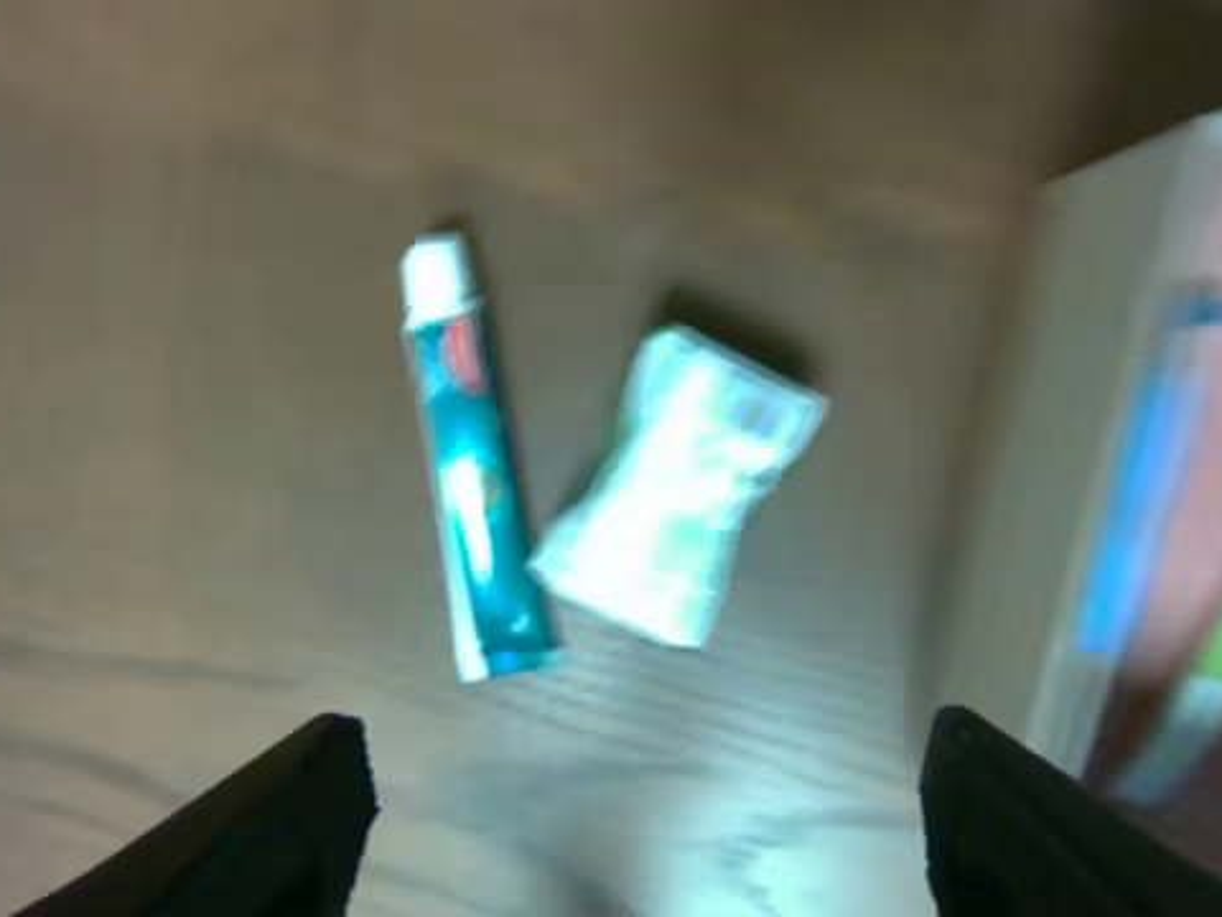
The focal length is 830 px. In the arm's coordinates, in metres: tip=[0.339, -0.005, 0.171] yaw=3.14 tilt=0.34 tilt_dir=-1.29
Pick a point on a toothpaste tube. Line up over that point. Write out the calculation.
Toothpaste tube: pixel (497, 602)
Going straight down, the gripper lands at: (670, 509)
Gap right in the image ~ -0.057 m
Gap up in the image ~ -0.037 m
Image right, in the arm's axes = (cos(yaw), sin(yaw)) = (cos(3.14), sin(3.14)) = (-1.000, 0.002)
Image up, in the arm's axes = (-sin(yaw), cos(yaw)) = (-0.002, -1.000)
Move = gap right * image right + gap up * image up = -0.057 * (-1.000, 0.002) + (-0.037) * (-0.002, -1.000) = (0.057, 0.037) m
Goal = tip + move = (0.339, -0.005) + (0.057, 0.037) = (0.396, 0.032) m
Distance to move = sqrt(0.057**2 + 0.037**2) = 0.068 m
Lined up before moving (within 0.02 m)? 0.068 >= 0.02, so no
